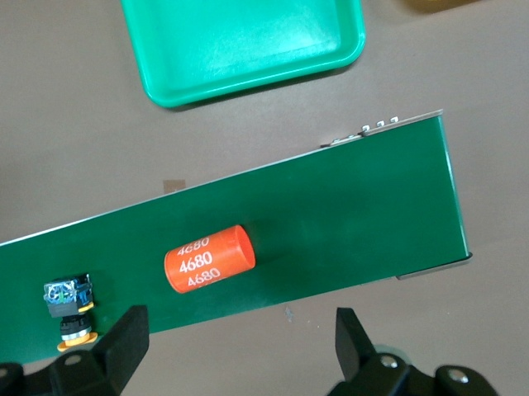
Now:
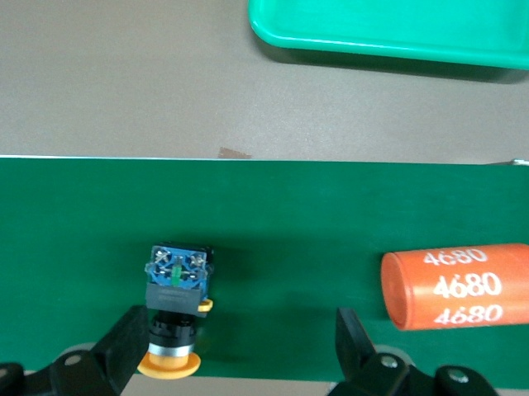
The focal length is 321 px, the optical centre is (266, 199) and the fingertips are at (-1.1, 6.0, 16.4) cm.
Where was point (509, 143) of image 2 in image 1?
[354, 116]
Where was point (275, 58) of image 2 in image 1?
[177, 110]
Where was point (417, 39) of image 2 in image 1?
[265, 64]
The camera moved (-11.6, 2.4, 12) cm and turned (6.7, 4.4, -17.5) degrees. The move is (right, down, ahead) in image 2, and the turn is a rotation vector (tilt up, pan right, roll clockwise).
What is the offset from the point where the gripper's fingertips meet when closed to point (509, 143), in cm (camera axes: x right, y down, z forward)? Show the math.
In image 1: (354, 116)
Lens distortion: small
With the camera's turn undone = (354, 116) rotated by (-6.7, -4.4, 17.5) degrees = (341, 181)
Shift in x = 341 - 509 = -168 px
Pixels from centre = 341 - 266 = 75 px
Depth = (focal length * move right - pixels from centre * move ahead) / shift = (321 * (-11.6) - 75 * 12) / (-168) = (-3723.6 - 900) / (-168) = -4623.6 / (-168) = 27.5 cm
Right of the camera: about 21.1 cm
Down from the camera: about -4.8 cm
Offset = (right, down, depth) - fingertips = (21.1, -4.8, 27.5) - (-1.1, 6.0, 16.4) = (22.2, -10.8, 11.1) cm
Between the fingers? no
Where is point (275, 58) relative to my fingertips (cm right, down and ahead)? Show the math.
In image 1: (177, 110)
Lens distortion: small
With the camera's turn undone = (177, 110) rotated by (-6.7, -4.4, 17.5) degrees = (179, 121)
Shift in x = 179 - 275 = -96 px
Pixels from centre = 179 - 266 = -87 px
Depth = (focal length * move right - pixels from centre * move ahead) / shift = (321 * (-11.6) - (-87) * 12) / (-96) = (-3723.6 - (-1044)) / (-96) = -2679.6 / (-96) = 27.9 cm
Right of the camera = (x - centre x) * depth / focal length = (275 - 266) * 27.9 / 321 = 0.8 cm
Down from the camera = (y - centre y) * depth / focal length = (58 - 199) * 27.9 / 321 = -12.3 cm
Offset = (right, down, depth) - fingertips = (0.8, -12.3, 27.9) - (-1.1, 6.0, 16.4) = (1.9, -18.3, 11.5) cm
Between the fingers? no
